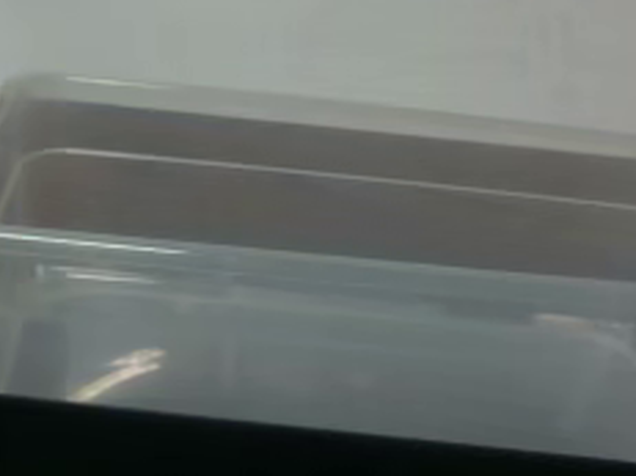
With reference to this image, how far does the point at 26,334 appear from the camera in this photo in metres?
0.283

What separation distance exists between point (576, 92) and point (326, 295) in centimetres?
42.7

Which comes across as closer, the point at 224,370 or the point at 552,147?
the point at 224,370

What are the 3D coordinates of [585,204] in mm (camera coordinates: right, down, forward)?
(122, -15, 425)

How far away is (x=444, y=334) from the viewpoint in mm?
293

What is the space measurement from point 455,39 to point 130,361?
399mm

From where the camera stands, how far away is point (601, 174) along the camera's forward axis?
0.419 m

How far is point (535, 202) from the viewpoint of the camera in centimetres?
42.3

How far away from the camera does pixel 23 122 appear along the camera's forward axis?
357 mm

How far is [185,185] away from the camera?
39.6 centimetres

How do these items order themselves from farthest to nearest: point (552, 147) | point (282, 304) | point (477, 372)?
point (552, 147) → point (477, 372) → point (282, 304)

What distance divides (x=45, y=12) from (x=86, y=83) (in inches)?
9.14

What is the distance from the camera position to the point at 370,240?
425mm

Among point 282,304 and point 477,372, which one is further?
point 477,372

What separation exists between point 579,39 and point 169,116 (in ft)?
1.174

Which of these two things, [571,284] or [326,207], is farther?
[326,207]

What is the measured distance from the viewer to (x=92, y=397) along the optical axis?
0.999ft

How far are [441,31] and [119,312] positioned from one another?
39.8 cm

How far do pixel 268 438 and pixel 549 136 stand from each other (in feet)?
0.665

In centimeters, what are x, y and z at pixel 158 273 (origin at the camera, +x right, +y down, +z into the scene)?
(-4.9, 1.1, 27.0)

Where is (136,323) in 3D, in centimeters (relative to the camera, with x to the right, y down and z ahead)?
(-5.9, 2.7, 28.3)

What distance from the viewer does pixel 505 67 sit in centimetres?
63.2

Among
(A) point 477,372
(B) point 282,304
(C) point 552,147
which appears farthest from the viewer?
(C) point 552,147
